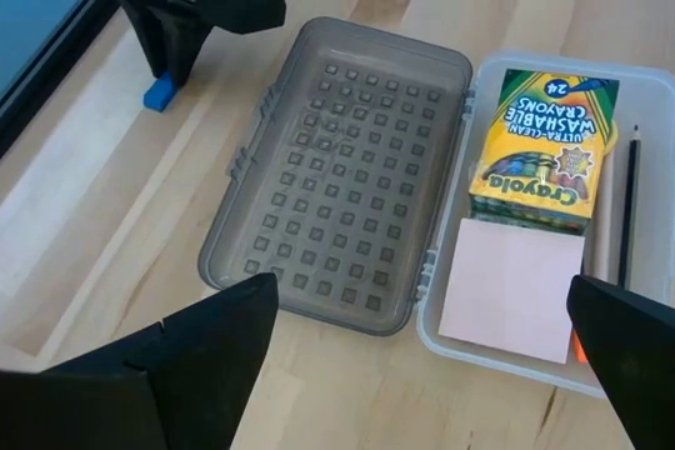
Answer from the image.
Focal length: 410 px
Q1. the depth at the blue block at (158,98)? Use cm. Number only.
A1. 35.2

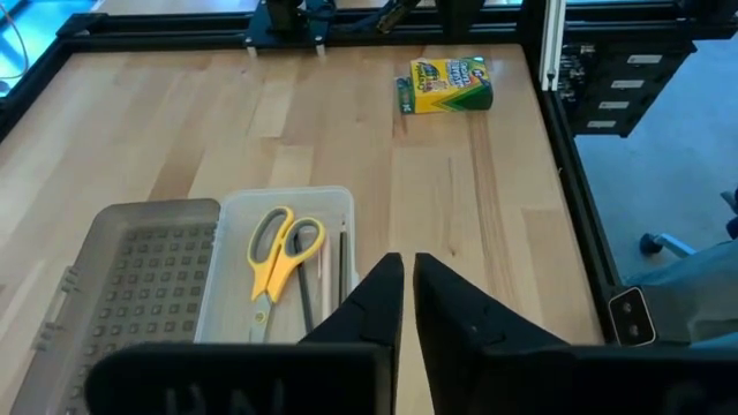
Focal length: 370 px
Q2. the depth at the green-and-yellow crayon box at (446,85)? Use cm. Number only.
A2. 46.1

